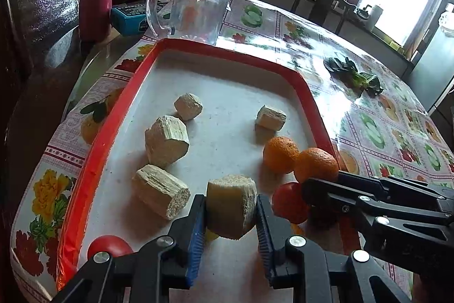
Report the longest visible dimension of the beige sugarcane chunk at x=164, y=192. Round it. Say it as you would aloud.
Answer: Four centimetres
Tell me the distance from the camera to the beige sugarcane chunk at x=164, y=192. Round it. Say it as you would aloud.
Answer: Thirteen centimetres
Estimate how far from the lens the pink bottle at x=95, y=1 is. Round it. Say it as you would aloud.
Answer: Twenty-six centimetres
